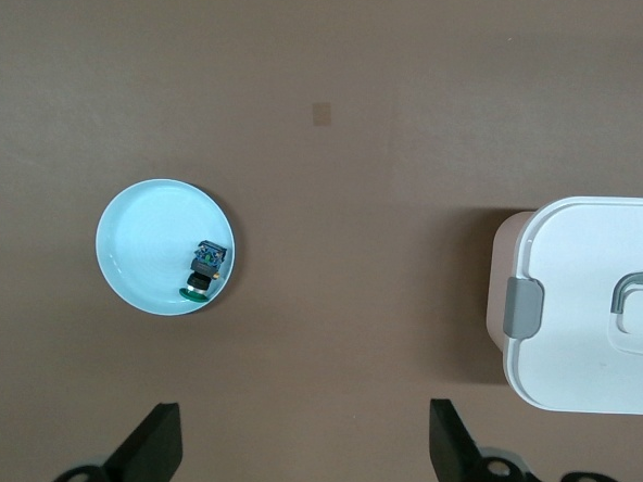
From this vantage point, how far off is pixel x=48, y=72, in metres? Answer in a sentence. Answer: From the viewpoint of this photo, pixel x=48, y=72 is 0.562 metres away.
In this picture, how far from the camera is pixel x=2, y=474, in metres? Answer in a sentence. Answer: The distance from the camera to pixel x=2, y=474 is 0.633 metres.
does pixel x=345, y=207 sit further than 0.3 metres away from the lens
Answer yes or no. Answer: Yes.
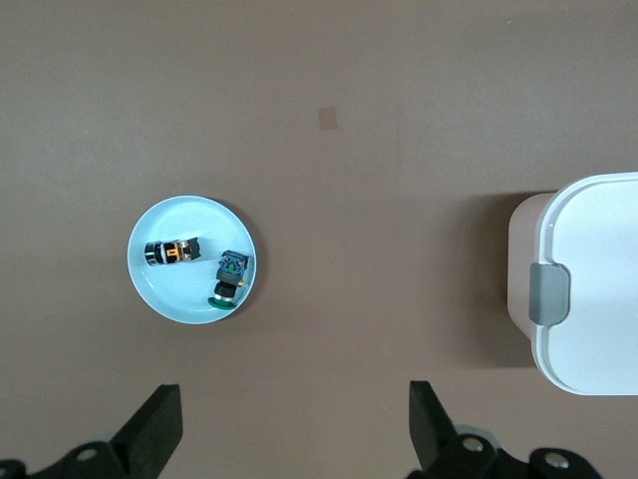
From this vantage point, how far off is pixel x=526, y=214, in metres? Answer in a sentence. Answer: From the viewpoint of this photo, pixel x=526, y=214 is 0.456 metres away.
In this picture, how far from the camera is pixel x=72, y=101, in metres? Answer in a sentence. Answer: The distance from the camera to pixel x=72, y=101 is 0.537 metres.
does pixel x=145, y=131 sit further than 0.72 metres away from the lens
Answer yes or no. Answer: No.
